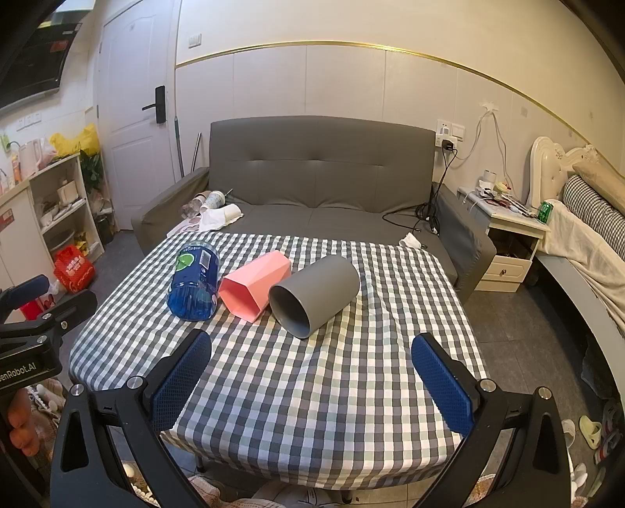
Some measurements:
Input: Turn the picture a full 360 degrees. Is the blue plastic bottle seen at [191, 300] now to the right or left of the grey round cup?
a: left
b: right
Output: a
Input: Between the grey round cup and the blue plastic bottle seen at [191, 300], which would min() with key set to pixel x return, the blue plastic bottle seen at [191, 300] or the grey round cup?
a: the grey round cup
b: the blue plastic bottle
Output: b
